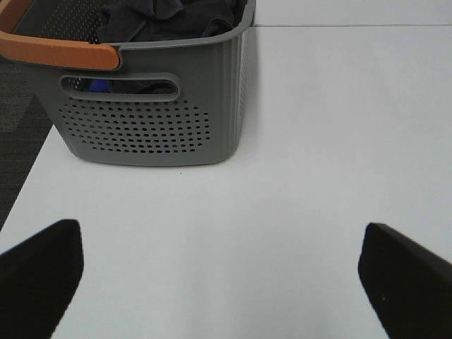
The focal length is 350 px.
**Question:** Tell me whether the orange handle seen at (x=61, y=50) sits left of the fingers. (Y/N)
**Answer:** Y.

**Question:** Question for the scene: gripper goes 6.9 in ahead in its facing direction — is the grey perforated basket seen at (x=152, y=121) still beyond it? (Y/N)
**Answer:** Y.

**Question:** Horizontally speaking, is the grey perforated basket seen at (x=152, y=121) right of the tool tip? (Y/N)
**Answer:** N.

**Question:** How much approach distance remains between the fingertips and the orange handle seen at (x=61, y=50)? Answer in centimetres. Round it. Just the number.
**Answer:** 21

